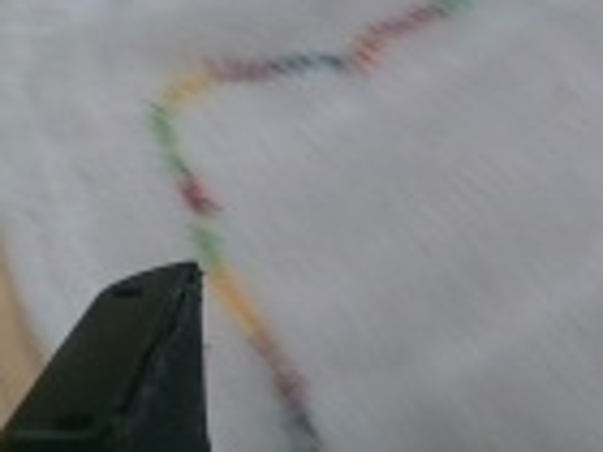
sensor-to-spot at (519, 200) distance: 0.158 m
the spot at (325, 385) depth: 0.141 m
depth reading for the spot at (398, 174): 0.161 m
